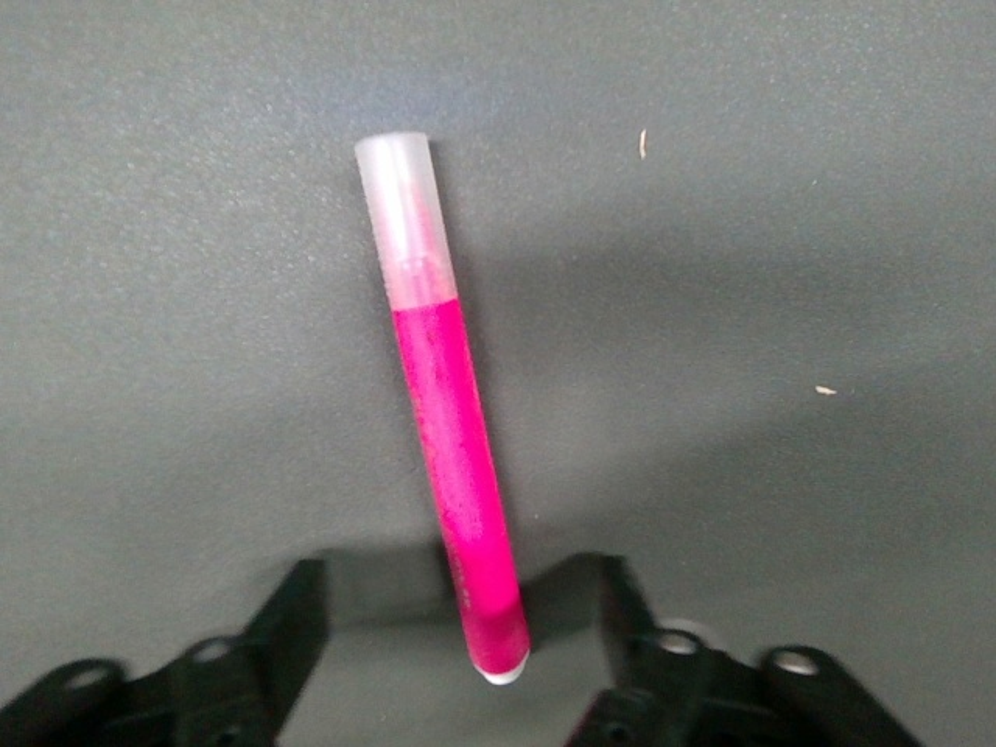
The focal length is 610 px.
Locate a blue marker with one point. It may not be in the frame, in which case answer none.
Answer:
none
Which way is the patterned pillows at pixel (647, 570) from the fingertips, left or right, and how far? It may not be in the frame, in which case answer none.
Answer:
none
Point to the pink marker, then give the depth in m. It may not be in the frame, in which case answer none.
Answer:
(444, 467), 0.137 m
